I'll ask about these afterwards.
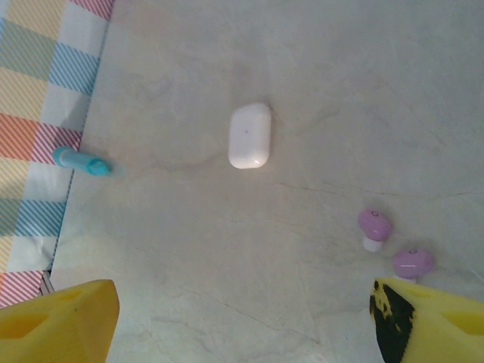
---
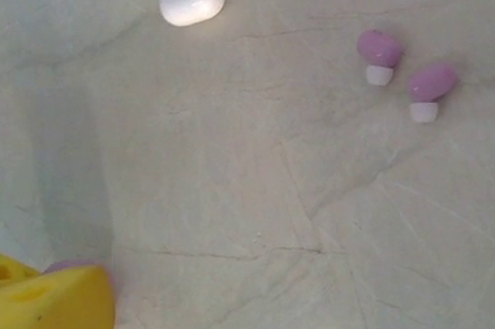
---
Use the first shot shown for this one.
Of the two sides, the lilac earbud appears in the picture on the right.
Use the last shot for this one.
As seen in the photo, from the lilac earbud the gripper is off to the left.
